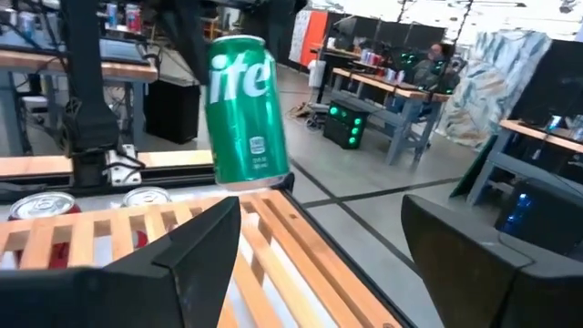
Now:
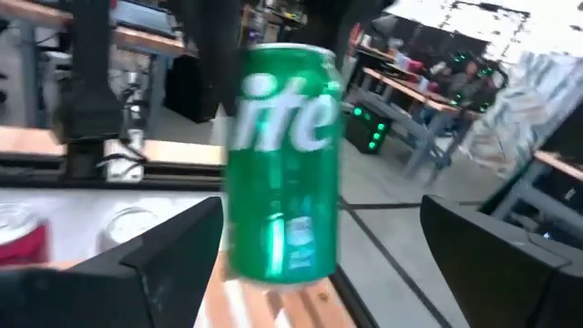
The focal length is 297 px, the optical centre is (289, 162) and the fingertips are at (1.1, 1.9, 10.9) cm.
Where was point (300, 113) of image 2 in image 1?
[246, 74]
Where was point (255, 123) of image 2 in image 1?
[219, 84]
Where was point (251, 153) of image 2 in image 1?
[220, 104]
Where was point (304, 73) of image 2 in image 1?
[246, 51]
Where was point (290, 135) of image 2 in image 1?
[242, 88]
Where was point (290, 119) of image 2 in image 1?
[240, 79]
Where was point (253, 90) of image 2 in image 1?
[216, 65]
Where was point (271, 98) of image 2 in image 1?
[227, 68]
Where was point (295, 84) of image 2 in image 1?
[241, 57]
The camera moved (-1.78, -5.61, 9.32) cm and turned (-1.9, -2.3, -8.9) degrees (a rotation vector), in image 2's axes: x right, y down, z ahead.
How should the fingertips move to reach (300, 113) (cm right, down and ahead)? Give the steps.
Match in image 1: (246, 74)
Lens distortion: small
With the camera's turn undone = (246, 74) rotated by (1.9, 2.3, 8.9) degrees = (273, 59)
Shift in y = 59 − 113 = -54 px
Pixels from centre = 59 − 162 = -103 px
Depth = (focal length × move down − pixels from centre × move ahead) / shift = (297 × (-5.61) − (-103) × 9.32) / (-54) = (-1666.17 − (-959.96)) / (-54) = -706.21 / (-54) = 13.1 cm
Right of the camera = (x − centre x) × depth / focal length = (300 − 289) × 13.1 / 297 = 0.5 cm
Down from the camera = (y − centre y) × depth / focal length = (113 − 162) × 13.1 / 297 = -2.2 cm
Offset = (right, down, depth) − fingertips = (0.5, -2.2, 13.1) − (1.1, 1.9, 10.9) = (-0.6, -4.1, 2.2) cm
Between the fingers? no
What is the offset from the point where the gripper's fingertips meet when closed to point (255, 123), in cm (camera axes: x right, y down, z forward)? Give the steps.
Match in image 1: (219, 84)
Lens distortion: small
With the camera's turn undone = (219, 84) rotated by (1.9, 2.3, 8.9) degrees = (244, 65)
Shift in y = 65 − 123 = -58 px
Pixels from centre = 65 − 162 = -97 px
Depth = (focal length × move down − pixels from centre × move ahead) / shift = (297 × (-5.61) − (-97) × 9.32) / (-58) = (-1666.17 − (-904.04)) / (-58) = -762.13 / (-58) = 13.1 cm
Right of the camera = (x − centre x) × depth / focal length = (255 − 289) × 13.1 / 297 = -1.5 cm
Down from the camera = (y − centre y) × depth / focal length = (123 − 162) × 13.1 / 297 = -1.7 cm
Offset = (right, down, depth) − fingertips = (-1.5, -1.7, 13.1) − (1.1, 1.9, 10.9) = (-2.6, -3.6, 2.2) cm
Between the fingers? no
